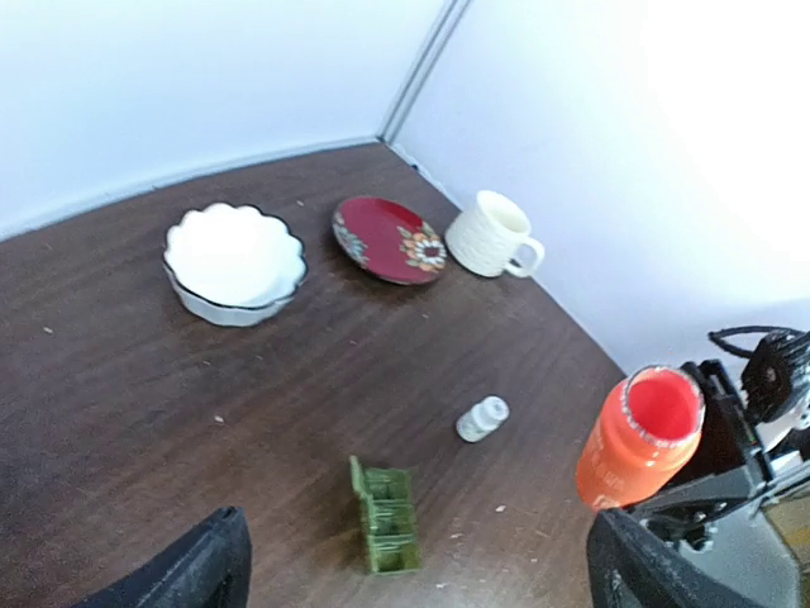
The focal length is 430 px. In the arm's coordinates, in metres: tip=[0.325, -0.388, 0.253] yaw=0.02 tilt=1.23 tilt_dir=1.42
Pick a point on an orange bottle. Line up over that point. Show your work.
Orange bottle: pixel (646, 436)
Where the gripper would land: (275, 599)
Gap right in the image ≈ 0.107 m
Gap up in the image ≈ 0.049 m
Image right, in the arm's axes = (cos(yaw), sin(yaw)) = (cos(0.02), sin(0.02)) = (1.000, 0.020)
Image up, in the arm's axes = (-sin(yaw), cos(yaw)) = (-0.020, 1.000)
Move = gap right × image right + gap up × image up = 0.107 × (1.000, 0.020) + 0.049 × (-0.020, 1.000) = (0.106, 0.051) m
Target = tip + move = (0.325, -0.388) + (0.106, 0.051) = (0.431, -0.337) m
Distance to move = √(0.106² + 0.051²) = 0.118 m
Lined up before the move (within 0.02 m)? 0.118 ≥ 0.02, so no
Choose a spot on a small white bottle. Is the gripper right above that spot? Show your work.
Small white bottle: pixel (487, 414)
Where the gripper would land: (275, 599)
Gap right in the image ≈ 0.160 m
Gap up in the image ≈ 0.179 m
Image right, in the arm's axes = (cos(yaw), sin(yaw)) = (cos(0.02), sin(0.02)) = (1.000, 0.020)
Image up, in the arm's axes = (-sin(yaw), cos(yaw)) = (-0.020, 1.000)
Move = gap right × image right + gap up × image up = 0.160 × (1.000, 0.020) + 0.179 × (-0.020, 1.000) = (0.156, 0.182) m
Target = tip + move = (0.325, -0.388) + (0.156, 0.182) = (0.481, -0.206) m
Distance to move = √(0.156² + 0.182²) = 0.240 m
Lined up (within 0.02 m)? 0.240 ≥ 0.02, so no
